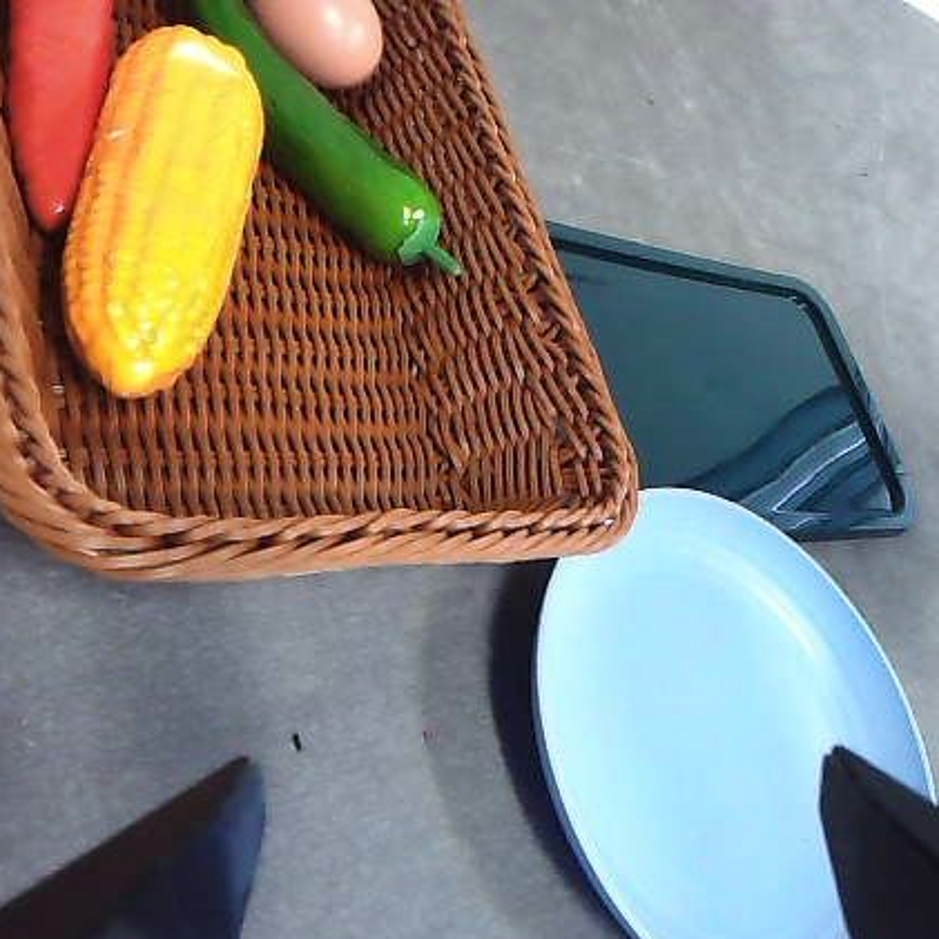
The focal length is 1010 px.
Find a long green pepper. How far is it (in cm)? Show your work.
Position in the image: (328, 150)
Edges: (288, 175), (346, 117)
Size in the image = sqrt((346 - 288)**2 + (175 - 117)**2) = 82 px
True size ~ 3.0 cm
Depth = focal length * true size / size in the image = 1010 * 3.0 / 82 = 37.0 cm
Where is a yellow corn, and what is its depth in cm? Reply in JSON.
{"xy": [161, 206], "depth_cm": 28.5}
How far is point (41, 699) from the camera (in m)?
0.26
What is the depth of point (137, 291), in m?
0.27
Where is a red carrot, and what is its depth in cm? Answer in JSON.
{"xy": [59, 90], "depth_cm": 30.3}
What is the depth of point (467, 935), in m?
0.30
